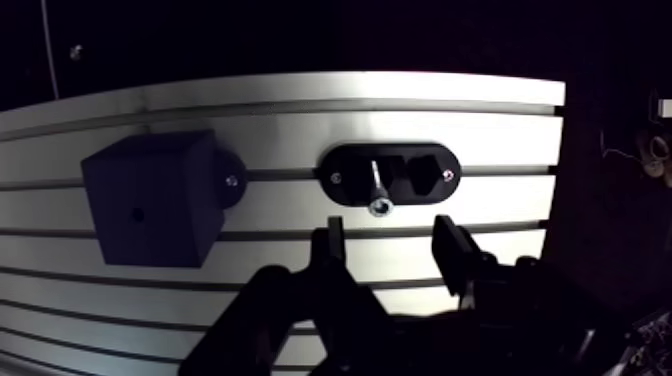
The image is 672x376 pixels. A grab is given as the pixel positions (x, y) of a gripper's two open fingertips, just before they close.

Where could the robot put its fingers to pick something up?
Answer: [[394, 224], [409, 132]]

